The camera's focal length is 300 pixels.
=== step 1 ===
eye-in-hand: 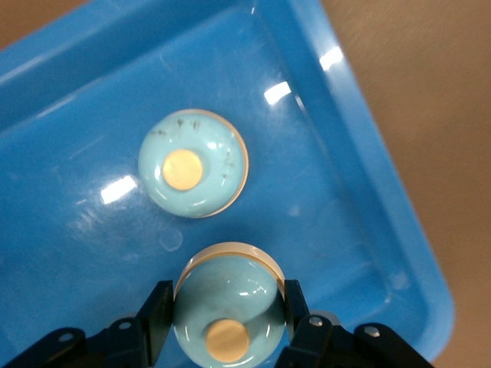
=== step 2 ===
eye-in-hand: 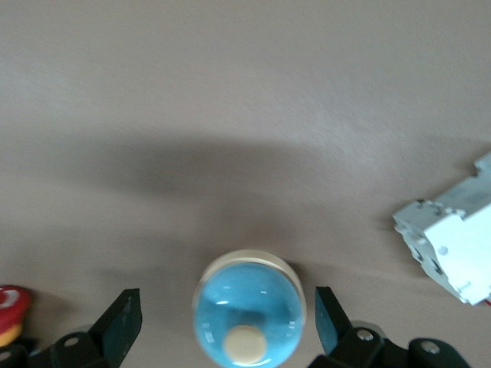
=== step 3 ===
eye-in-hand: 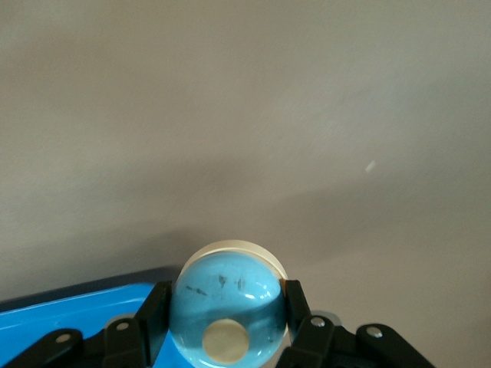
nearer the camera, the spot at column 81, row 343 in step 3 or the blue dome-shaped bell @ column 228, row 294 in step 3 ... spot at column 81, row 343 in step 3
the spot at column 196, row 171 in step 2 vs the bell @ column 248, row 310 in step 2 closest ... bell @ column 248, row 310 in step 2
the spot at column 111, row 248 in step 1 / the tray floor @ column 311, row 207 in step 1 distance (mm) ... 134
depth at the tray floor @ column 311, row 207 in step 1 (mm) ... 191
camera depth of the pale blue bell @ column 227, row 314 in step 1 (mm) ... 132
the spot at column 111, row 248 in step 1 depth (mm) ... 195
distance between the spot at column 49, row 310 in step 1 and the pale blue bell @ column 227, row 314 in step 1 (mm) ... 145
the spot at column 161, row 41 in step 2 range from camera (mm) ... 161
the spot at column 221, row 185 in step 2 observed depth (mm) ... 169
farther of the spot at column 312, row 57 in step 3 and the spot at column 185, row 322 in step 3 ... spot at column 312, row 57 in step 3
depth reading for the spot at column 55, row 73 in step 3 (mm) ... 249
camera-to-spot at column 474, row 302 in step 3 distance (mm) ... 280
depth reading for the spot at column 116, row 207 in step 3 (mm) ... 263
